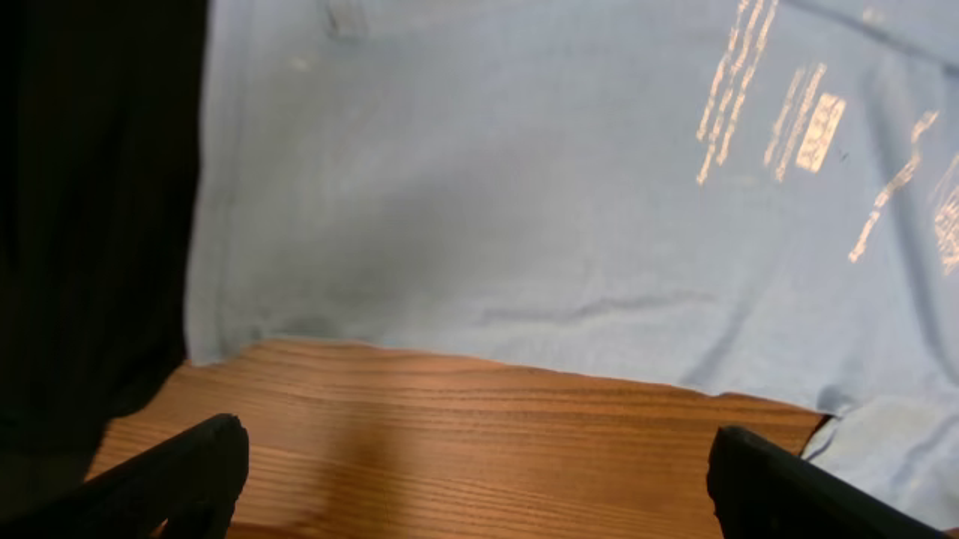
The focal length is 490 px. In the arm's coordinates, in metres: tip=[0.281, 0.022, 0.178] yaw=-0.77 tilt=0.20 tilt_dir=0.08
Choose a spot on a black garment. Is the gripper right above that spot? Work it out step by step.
Black garment: at (98, 180)
Where the gripper would land: (436, 228)
Offset right in the picture ~ -0.159 m
Offset up in the picture ~ 0.032 m
Picture right, in the arm's axes = (cos(yaw), sin(yaw)) = (cos(-0.77), sin(-0.77)) = (0.718, -0.696)
Picture up, in the arm's axes = (-sin(yaw), cos(yaw)) = (0.696, 0.718)
Move = offset right * picture right + offset up * picture up = -0.159 * (0.718, -0.696) + 0.032 * (0.696, 0.718) = (-0.092, 0.134) m
Target = tip + move = (0.281, 0.022) + (-0.092, 0.134) = (0.189, 0.156) m
Distance to move = sqrt((-0.092)**2 + 0.134**2) = 0.163 m
Lined up (within 0.02 m)? 0.163 >= 0.02, so no
